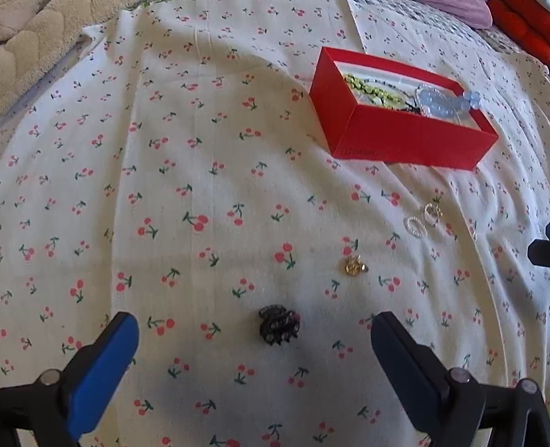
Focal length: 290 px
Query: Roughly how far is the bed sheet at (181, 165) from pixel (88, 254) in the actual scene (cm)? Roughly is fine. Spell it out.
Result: ten centimetres
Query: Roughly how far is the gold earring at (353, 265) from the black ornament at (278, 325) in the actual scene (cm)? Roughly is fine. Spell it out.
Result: seven centimetres
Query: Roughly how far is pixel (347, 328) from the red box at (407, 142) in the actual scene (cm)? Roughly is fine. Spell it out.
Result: sixteen centimetres
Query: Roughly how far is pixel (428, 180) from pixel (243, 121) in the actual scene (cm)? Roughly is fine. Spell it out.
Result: eighteen centimetres
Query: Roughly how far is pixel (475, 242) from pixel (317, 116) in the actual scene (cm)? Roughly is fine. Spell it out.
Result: nineteen centimetres
